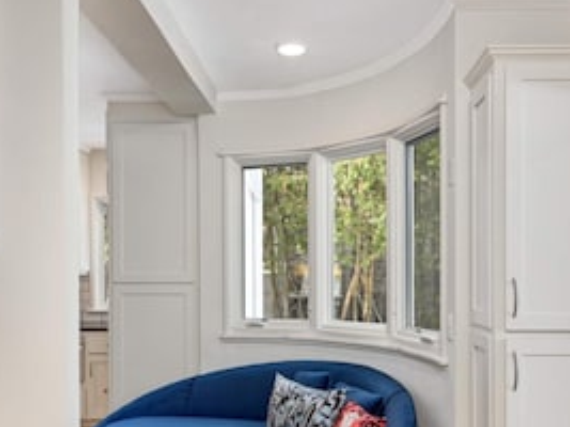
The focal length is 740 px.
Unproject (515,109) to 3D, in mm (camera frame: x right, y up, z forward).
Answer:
(824, 366, 2655)

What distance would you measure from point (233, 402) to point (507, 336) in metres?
2.21

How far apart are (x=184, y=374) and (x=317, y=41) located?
236 centimetres

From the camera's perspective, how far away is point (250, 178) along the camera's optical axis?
507cm

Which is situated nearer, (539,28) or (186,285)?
(539,28)

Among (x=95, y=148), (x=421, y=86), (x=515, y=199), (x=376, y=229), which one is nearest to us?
(x=515, y=199)

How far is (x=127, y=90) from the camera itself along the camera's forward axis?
4942mm

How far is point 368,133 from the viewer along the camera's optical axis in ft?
14.1

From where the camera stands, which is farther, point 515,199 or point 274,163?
point 274,163

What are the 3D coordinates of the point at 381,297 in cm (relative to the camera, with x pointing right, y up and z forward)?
(57, -50, 434)

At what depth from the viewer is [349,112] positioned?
4484mm

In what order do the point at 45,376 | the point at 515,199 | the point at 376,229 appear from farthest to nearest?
the point at 376,229 → the point at 515,199 → the point at 45,376

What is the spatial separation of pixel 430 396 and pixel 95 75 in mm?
2717

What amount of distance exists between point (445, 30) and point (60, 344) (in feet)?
7.52

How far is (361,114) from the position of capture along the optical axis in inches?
172

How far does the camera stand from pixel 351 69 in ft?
14.5

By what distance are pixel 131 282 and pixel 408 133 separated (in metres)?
2.17

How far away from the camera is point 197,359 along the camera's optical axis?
16.2ft

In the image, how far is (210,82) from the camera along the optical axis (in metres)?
4.66

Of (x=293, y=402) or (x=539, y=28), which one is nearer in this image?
(x=539, y=28)

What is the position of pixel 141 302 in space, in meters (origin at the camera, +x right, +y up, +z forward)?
(-0.96, -0.60, 4.99)

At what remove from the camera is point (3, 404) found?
1.86 metres

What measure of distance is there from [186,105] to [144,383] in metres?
1.84
